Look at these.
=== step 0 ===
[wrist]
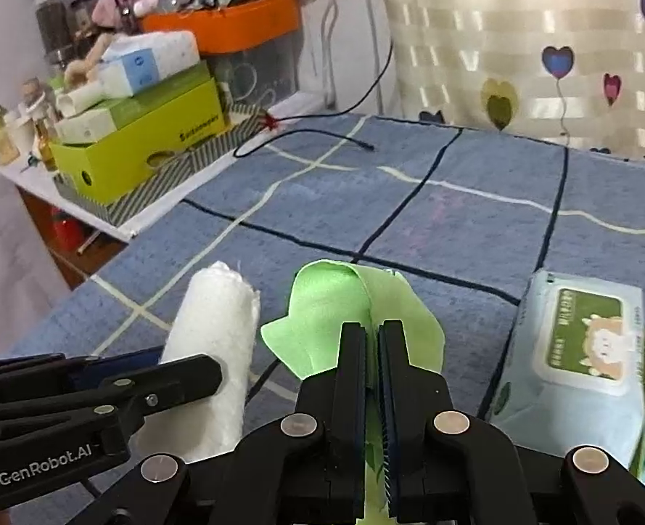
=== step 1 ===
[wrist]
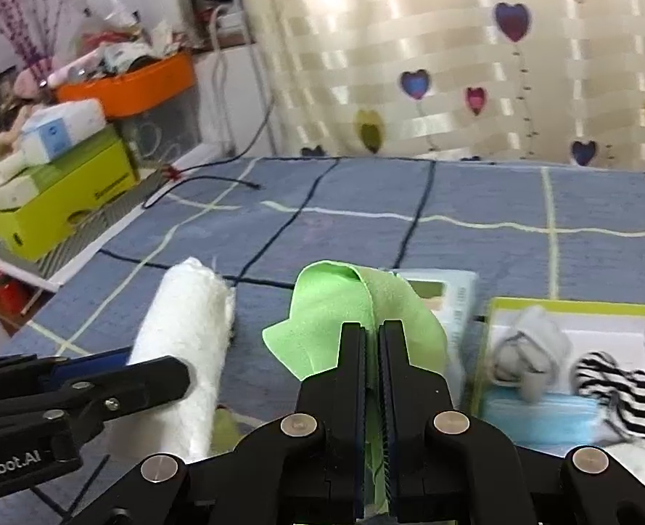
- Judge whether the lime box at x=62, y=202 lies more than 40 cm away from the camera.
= yes
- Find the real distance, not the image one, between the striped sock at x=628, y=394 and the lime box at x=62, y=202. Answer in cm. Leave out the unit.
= 79.0
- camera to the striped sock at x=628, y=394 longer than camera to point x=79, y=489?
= no
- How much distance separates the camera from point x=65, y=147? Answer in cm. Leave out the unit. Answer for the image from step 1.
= 63.9
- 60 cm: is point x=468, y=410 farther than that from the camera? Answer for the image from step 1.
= no
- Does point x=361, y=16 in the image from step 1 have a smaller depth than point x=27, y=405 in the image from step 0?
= no
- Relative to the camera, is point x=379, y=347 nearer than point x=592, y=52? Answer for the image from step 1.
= yes
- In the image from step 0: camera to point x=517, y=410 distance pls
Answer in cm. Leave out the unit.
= 23.4
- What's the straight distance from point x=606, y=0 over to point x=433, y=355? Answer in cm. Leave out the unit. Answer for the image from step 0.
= 58.9
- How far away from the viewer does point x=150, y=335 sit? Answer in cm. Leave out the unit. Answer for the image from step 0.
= 39.8
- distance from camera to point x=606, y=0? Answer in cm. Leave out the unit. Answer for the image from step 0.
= 43.4
